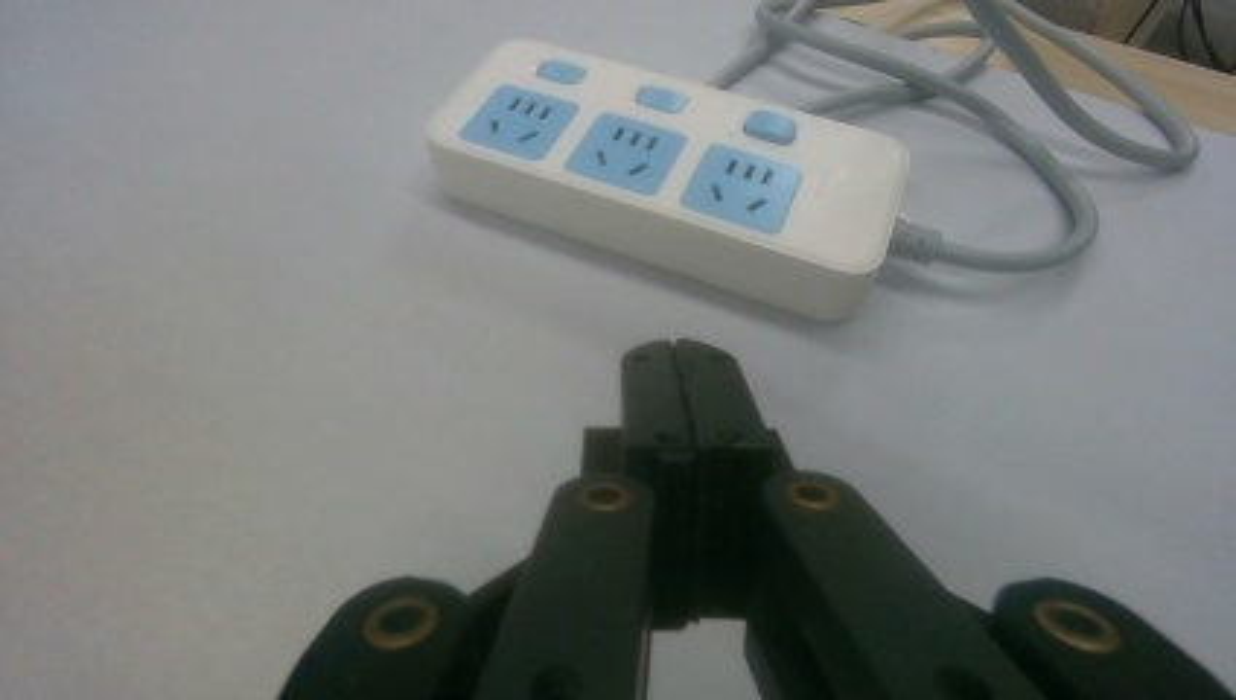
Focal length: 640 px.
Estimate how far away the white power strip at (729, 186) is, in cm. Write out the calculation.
Real size ≈ 16.5 cm
Edge pixels: (452, 94), (889, 240)
Size in the image = √((889 − 452)² + (240 − 94)²) = 461 px
Distance = focal length × real size / size in the image = 640 × 16.5 / 461 = 22.9 cm
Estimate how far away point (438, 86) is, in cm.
28.8
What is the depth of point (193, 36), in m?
0.307
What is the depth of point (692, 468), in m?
0.081
